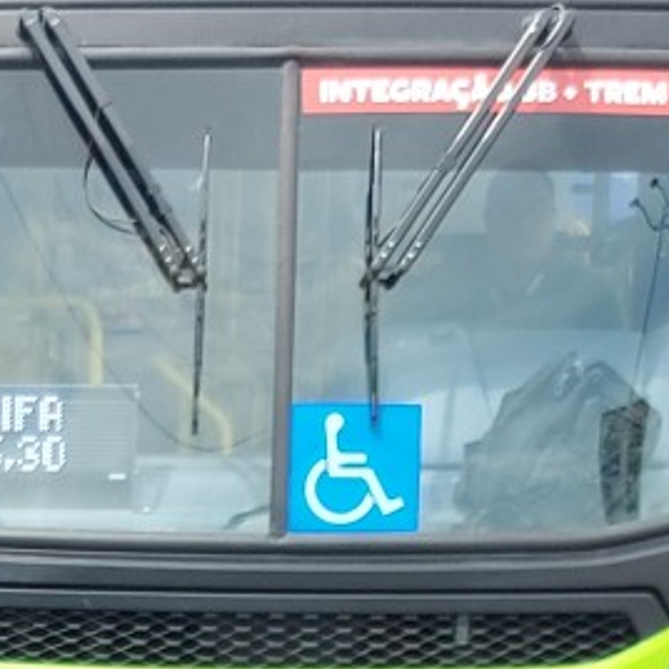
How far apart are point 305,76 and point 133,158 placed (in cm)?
46

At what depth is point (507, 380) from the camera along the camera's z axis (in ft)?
20.9

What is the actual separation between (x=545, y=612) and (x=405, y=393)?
608 mm

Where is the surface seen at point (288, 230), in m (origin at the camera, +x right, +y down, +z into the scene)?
(-0.11, -0.24, 6.33)

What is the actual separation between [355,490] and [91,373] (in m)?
0.69

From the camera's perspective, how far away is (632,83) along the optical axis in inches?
257

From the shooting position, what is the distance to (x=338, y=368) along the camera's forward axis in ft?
20.7

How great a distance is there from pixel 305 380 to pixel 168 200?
54 centimetres

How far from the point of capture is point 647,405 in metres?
6.45

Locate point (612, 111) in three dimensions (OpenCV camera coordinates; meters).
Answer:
(0.67, -0.54, 6.52)

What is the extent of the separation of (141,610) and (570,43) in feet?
5.63

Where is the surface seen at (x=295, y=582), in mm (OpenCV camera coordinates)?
(-88, 566, 6132)

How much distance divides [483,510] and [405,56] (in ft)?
3.63

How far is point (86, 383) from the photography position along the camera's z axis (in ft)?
20.9

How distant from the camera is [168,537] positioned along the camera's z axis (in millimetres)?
6184

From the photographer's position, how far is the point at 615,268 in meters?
6.50

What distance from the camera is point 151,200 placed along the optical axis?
637cm

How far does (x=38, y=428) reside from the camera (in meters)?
6.36
